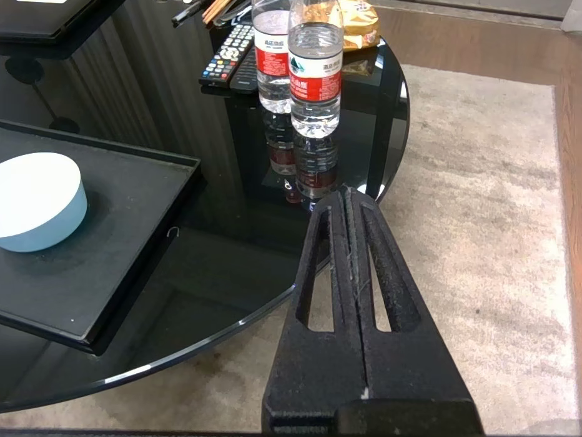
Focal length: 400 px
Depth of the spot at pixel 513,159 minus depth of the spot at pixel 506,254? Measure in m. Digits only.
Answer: 0.192
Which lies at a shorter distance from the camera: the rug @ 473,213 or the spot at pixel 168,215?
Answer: spot at pixel 168,215
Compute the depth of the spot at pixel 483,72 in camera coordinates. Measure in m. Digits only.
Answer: 1.402
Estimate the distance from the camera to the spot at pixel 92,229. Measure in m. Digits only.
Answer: 0.459
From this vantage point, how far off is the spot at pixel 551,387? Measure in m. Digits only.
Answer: 0.740
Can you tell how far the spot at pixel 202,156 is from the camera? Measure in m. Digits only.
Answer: 0.535
